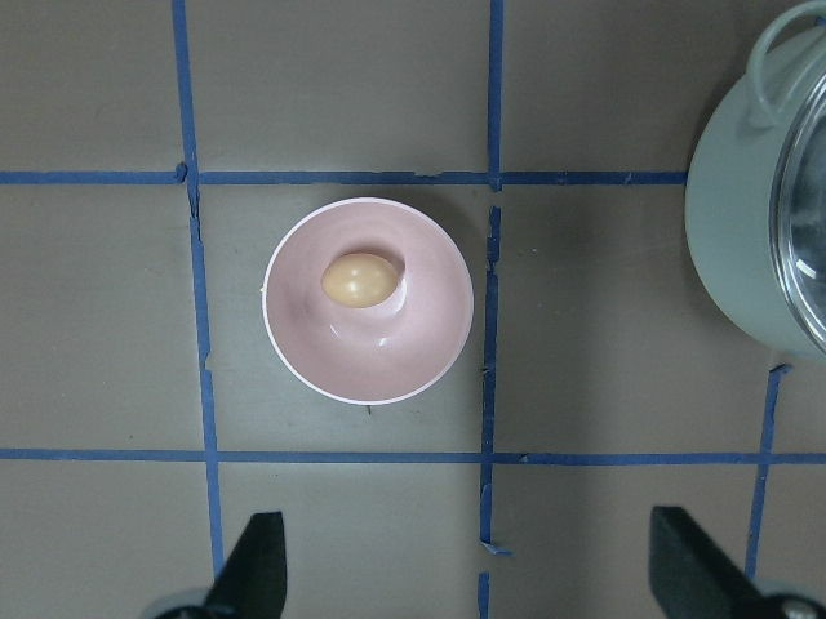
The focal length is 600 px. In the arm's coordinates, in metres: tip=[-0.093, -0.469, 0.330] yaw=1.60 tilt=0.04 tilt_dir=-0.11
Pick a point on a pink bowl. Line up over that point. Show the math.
Pink bowl: pixel (380, 353)
Where the gripper would land: (437, 323)
Error right in the picture ≈ -0.046 m
Error up in the picture ≈ -0.026 m
Picture right, in the arm's axes = (cos(yaw), sin(yaw)) = (cos(1.60), sin(1.60)) = (-0.029, 1.000)
Picture up, in the arm's axes = (-sin(yaw), cos(yaw)) = (-1.000, -0.029)
Move = error right × picture right + error up × picture up = -0.046 × (-0.029, 1.000) + (-0.026) × (-1.000, -0.029) = (0.027, -0.045) m
New position = tip + move = (-0.093, -0.469) + (0.027, -0.045) = (-0.066, -0.514) m
Length of the move = √(0.027² + (-0.045)²) = 0.052 m
Already lined up (within 0.02 m)? 0.052 ≥ 0.02, so no
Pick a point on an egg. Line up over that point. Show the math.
Egg: pixel (356, 280)
Where the gripper would land: (437, 323)
Error right in the picture ≈ -0.060 m
Error up in the picture ≈ 0.036 m
Picture right, in the arm's axes = (cos(yaw), sin(yaw)) = (cos(1.60), sin(1.60)) = (-0.029, 1.000)
Picture up, in the arm's axes = (-sin(yaw), cos(yaw)) = (-1.000, -0.029)
Move = error right × picture right + error up × picture up = -0.060 × (-0.029, 1.000) + 0.036 × (-1.000, -0.029) = (-0.034, -0.061) m
New position = tip + move = (-0.093, -0.469) + (-0.034, -0.061) = (-0.127, -0.530) m
Length of the move = √((-0.034)² + (-0.061)²) = 0.070 m
Already lined up (within 0.02 m)? 0.070 ≥ 0.02, so no
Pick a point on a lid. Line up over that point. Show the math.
Lid: pixel (798, 219)
Where the gripper would land: (437, 323)
Error right in the picture ≈ 0.215 m
Error up in the picture ≈ 0.076 m
Picture right, in the arm's axes = (cos(yaw), sin(yaw)) = (cos(1.60), sin(1.60)) = (-0.029, 1.000)
Picture up, in the arm's axes = (-sin(yaw), cos(yaw)) = (-1.000, -0.029)
Move = error right × picture right + error up × picture up = 0.215 × (-0.029, 1.000) + 0.076 × (-1.000, -0.029) = (-0.082, 0.213) m
New position = tip + move = (-0.093, -0.469) + (-0.082, 0.213) = (-0.175, -0.256) m
Length of the move = √((-0.082)² + 0.213²) = 0.228 m
Already lined up (within 0.02 m)? 0.228 ≥ 0.02, so no
